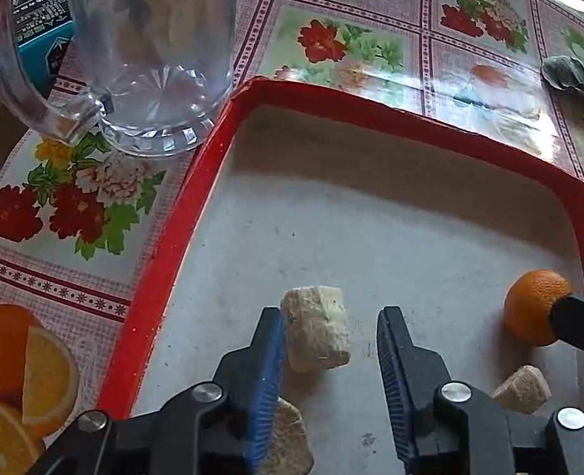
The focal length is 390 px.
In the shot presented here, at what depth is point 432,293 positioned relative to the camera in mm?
165

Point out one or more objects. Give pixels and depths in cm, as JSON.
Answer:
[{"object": "red tray", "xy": [172, 247], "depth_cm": 13.9}, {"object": "pale ridged chunk", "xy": [316, 327], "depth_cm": 12.8}]

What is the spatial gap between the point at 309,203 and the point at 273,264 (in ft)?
0.116

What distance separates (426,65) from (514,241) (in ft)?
0.475

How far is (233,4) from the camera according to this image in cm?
15.9

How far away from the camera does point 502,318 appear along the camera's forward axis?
6.35 inches

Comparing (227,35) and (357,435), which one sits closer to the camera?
(357,435)

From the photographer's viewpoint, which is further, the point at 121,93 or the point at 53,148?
the point at 53,148

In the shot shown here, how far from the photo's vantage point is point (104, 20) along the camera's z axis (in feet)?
0.407

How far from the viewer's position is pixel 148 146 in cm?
18.5

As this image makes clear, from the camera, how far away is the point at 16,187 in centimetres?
16.8

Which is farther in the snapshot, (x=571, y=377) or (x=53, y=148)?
(x=53, y=148)

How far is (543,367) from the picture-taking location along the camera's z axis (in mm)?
151

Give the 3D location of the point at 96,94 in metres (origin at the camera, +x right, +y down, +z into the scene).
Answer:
(-0.090, -0.063, 0.153)

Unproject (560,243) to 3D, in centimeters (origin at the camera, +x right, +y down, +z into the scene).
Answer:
(15.3, 0.5, 18.5)

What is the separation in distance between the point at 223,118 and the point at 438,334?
0.132 meters

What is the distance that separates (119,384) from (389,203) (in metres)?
0.142

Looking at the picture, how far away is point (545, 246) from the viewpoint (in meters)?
0.185
